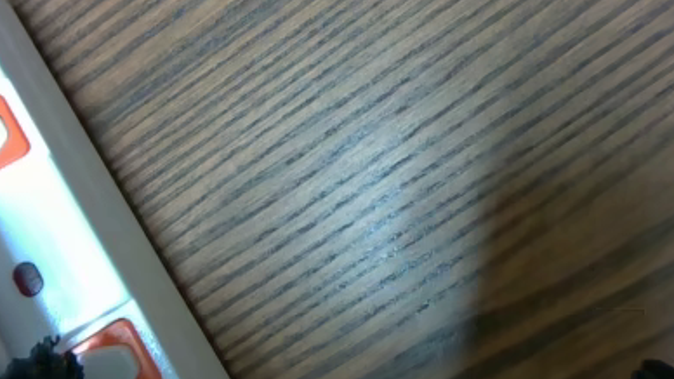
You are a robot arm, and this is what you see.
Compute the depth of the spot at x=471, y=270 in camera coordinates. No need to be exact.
About 5 in

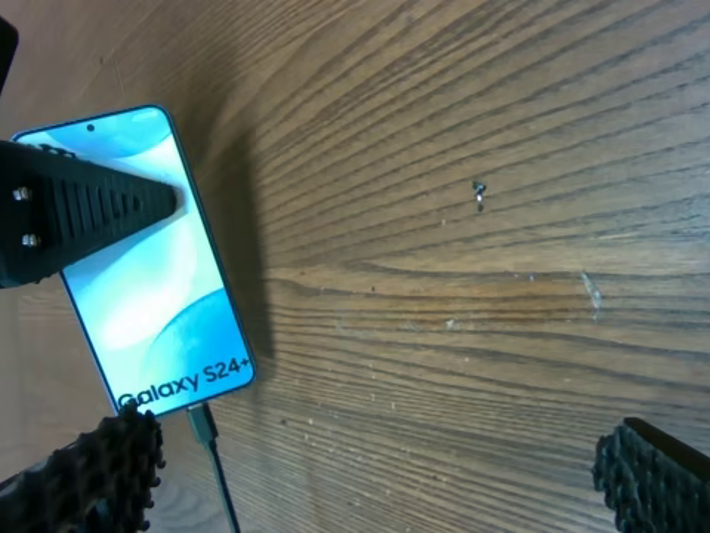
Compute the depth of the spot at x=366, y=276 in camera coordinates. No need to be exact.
About 9 in

